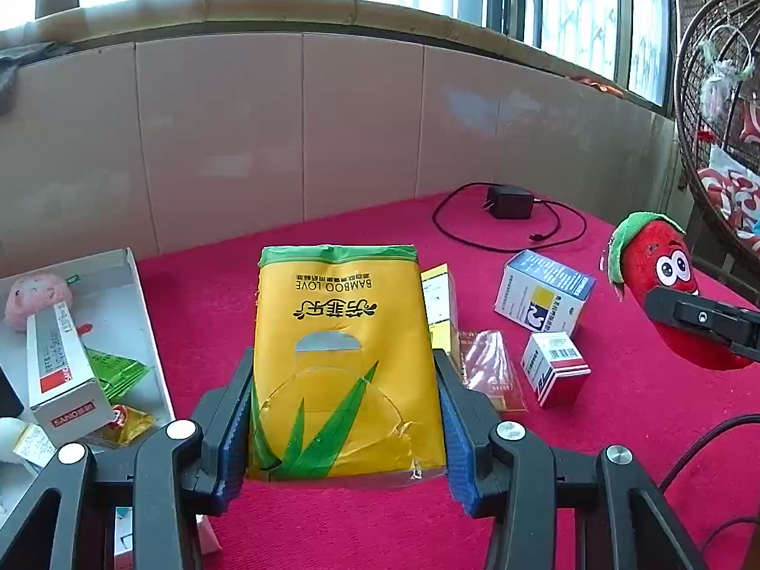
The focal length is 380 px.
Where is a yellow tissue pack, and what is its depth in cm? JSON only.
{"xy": [346, 406], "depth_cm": 9.0}
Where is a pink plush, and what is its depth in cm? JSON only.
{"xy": [35, 291], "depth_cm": 26.6}
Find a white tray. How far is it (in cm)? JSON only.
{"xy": [128, 336], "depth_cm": 29.1}
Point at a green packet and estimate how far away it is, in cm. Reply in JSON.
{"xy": [117, 373], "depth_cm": 21.8}
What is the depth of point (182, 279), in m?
0.383
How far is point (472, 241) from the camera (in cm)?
47.7
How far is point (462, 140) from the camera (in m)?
0.615
